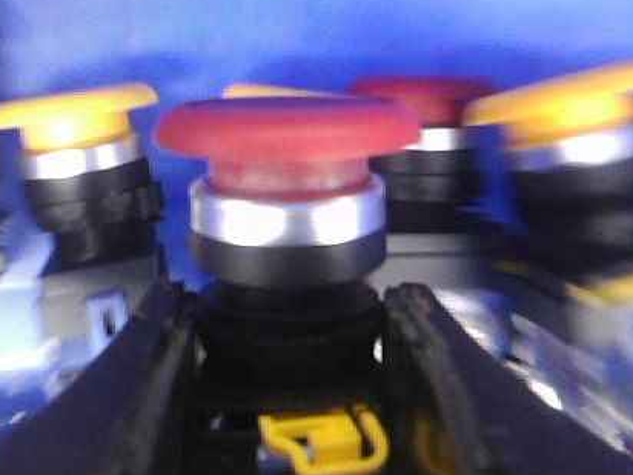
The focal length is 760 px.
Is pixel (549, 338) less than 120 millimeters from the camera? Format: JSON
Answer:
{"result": false}
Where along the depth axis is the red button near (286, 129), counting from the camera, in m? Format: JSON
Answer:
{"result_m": 0.100}
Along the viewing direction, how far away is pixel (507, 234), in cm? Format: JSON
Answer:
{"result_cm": 19.6}
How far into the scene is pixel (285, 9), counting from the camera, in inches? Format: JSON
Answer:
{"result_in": 8.2}
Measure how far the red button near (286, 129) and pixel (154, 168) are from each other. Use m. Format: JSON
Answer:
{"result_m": 0.111}
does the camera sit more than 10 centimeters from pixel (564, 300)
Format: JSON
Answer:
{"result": true}
